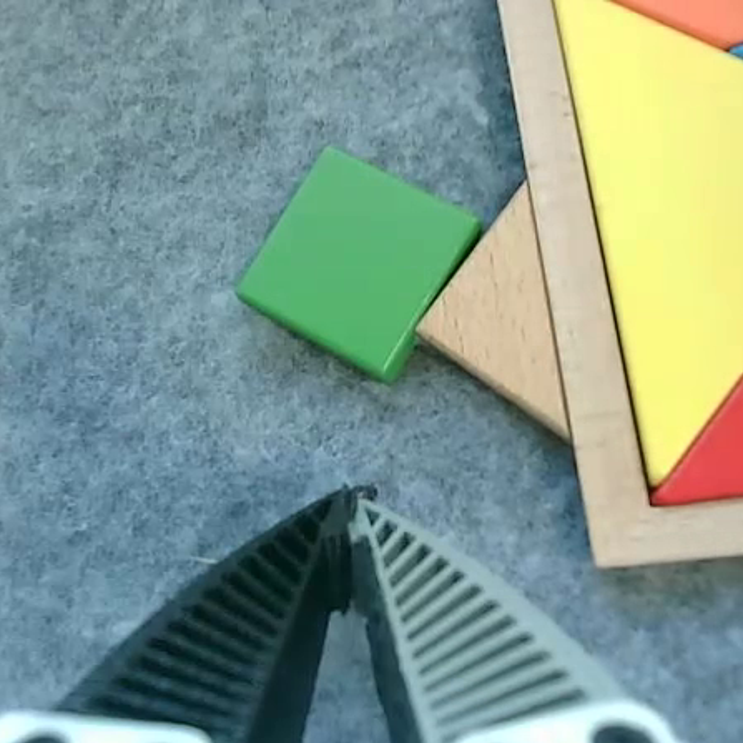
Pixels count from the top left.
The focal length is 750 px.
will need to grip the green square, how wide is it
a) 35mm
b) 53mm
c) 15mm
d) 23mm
a
